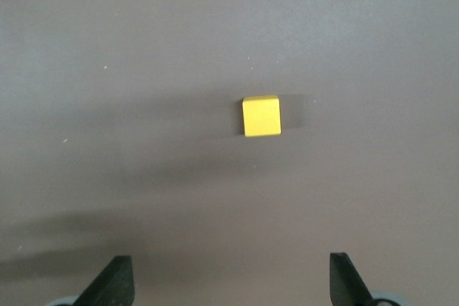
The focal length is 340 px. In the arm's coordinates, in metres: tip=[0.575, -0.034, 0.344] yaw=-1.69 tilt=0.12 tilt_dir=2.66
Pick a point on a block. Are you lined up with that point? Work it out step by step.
Block: pixel (261, 116)
Spot straight below the gripper: (252, 130)
Error right in the image ~ 0.013 m
Error up in the image ~ 0.020 m
Image right, in the arm's axes = (cos(yaw), sin(yaw)) = (cos(-1.69), sin(-1.69)) = (-0.119, -0.993)
Image up, in the arm's axes = (-sin(yaw), cos(yaw)) = (0.993, -0.119)
Move = error right * image right + error up * image up = 0.013 * (-0.119, -0.993) + 0.020 * (0.993, -0.119) = (0.018, -0.015) m
Target = tip + move = (0.575, -0.034) + (0.018, -0.015) = (0.593, -0.049) m
Distance to move = sqrt(0.018**2 + (-0.015)**2) = 0.023 m
Lined up (within 0.02 m)? 0.023 >= 0.02, so no
